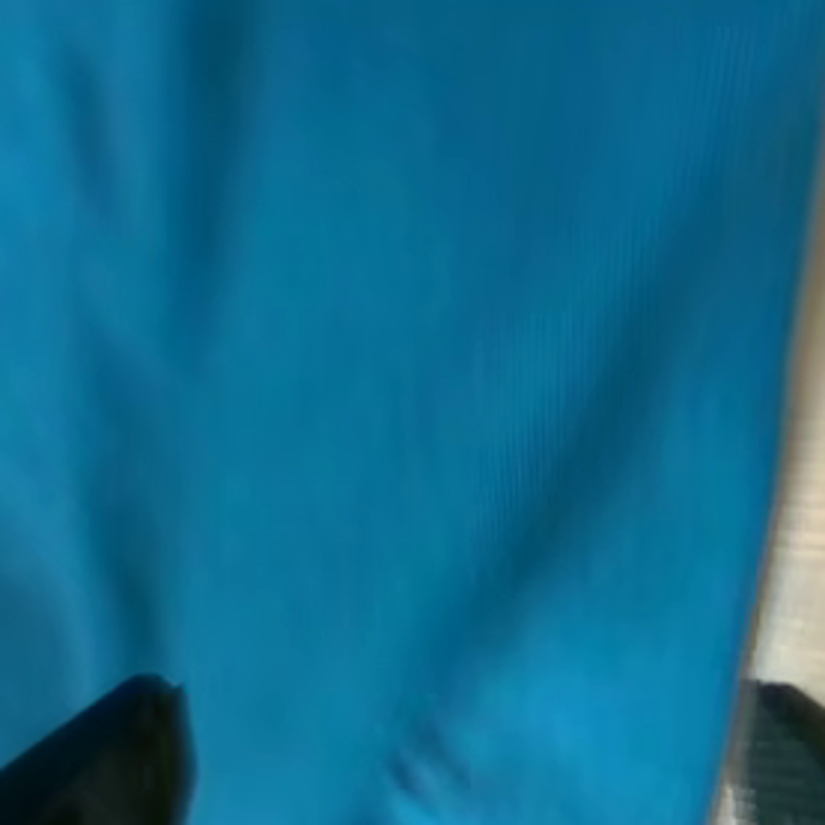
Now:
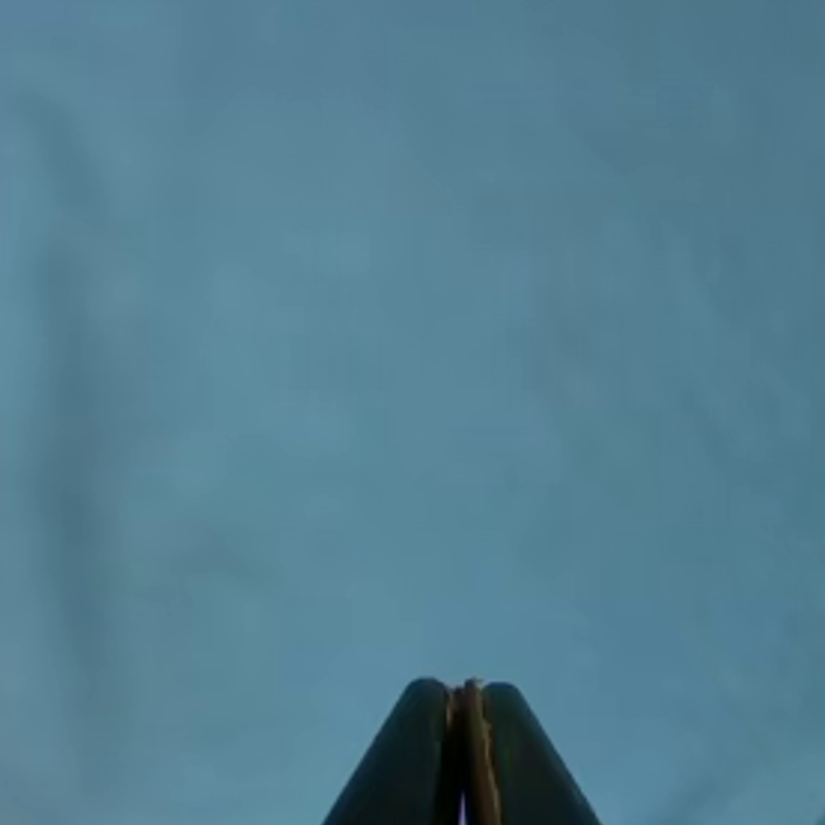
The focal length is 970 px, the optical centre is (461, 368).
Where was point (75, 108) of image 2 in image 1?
[87, 73]
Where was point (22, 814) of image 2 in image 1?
hidden
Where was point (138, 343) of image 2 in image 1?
[188, 358]
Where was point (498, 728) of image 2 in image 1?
on the gripper
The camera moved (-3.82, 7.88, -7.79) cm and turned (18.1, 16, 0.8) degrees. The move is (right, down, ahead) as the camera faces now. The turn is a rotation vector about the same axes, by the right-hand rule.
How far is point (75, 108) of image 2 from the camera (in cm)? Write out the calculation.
Match in image 1: (87, 73)
Lens distortion: small
Corrected for the turn = (87, 73) rotated by (-18.1, -16, -0.8) degrees = (-247, 376)
Parallax in x = -247 − 75 = -322 px
Pixels from centre = -247 − 461 = -708 px
Depth = (focal length × move right − pixels from centre × move ahead) ÷ parallax = (970 × (-3.82) − (-708) × (-7.79)) ÷ (-322) = (-3705.4 − 5515.32) ÷ (-322) = -9220.72 ÷ (-322) = 28.6 cm
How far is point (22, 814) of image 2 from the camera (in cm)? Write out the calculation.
Match in image 1: hidden, so can't triangulate
Estimated depth ≈ 30.2 cm
